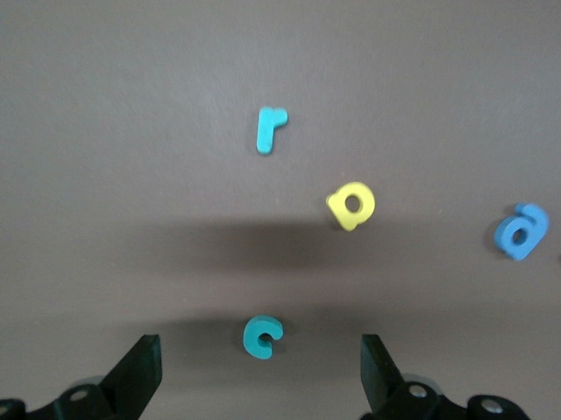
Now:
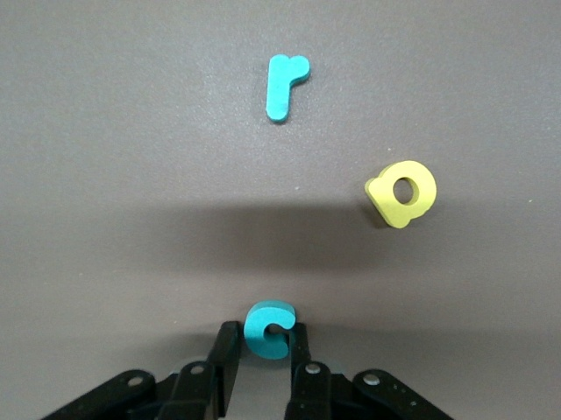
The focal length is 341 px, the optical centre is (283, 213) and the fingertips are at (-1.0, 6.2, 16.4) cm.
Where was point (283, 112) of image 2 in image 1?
[268, 146]
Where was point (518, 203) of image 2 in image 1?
[431, 213]
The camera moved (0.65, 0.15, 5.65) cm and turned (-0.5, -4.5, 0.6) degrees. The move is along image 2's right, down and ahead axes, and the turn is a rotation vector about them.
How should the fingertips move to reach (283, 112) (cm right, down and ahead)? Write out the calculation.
Same point in image 1: (268, 146)
Lens distortion: small
With the camera's turn undone = (268, 146) rotated by (0.5, 4.5, -0.6) degrees = (294, 143)
Disparity in y = 143 - 112 = 31 px
Pixels from centre = 143 - 213 = -70 px
Depth = (focal length × move down - pixels from centre × move ahead) / disparity = (341 × 0.15 - (-70) × 5.65) / 31 = (51.15 - (-395.5)) / 31 = 446.65 / 31 = 14.4 cm
Right of the camera = (x - centre x) × depth / focal length = (283 - 283) × 14.4 / 341 = 0.0 cm
Down from the camera = (y - centre y) × depth / focal length = (112 - 213) × 14.4 / 341 = -4.3 cm
Offset = (right, down, depth) - fingertips = (0.0, -4.3, 14.4) - (-1.0, 6.2, 16.4) = (1.0, -10.5, -2.0) cm
If I closed now, would that point be between the fingertips? no
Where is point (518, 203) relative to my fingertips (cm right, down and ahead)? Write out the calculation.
Same point in image 1: (431, 213)
Lens distortion: small
With the camera's turn undone = (431, 213) rotated by (0.5, 4.5, -0.6) degrees = (464, 208)
Disparity in x = 464 - 518 = -54 px
Pixels from centre = 464 - 283 = 181 px
Depth = (focal length × move right - pixels from centre × move ahead) / disparity = (341 × 0.65 - 181 × 5.65) / (-54) = (221.65 - 1022.65) / (-54) = -801 / (-54) = 14.8 cm
Right of the camera = (x - centre x) × depth / focal length = (518 - 283) × 14.8 / 341 = 10.2 cm
Down from the camera = (y - centre y) × depth / focal length = (203 - 213) × 14.8 / 341 = -0.4 cm
Offset = (right, down, depth) - fingertips = (10.2, -0.4, 14.8) - (-1.0, 6.2, 16.4) = (11.2, -6.6, -1.6) cm
If I closed now, would that point be between the fingertips? no
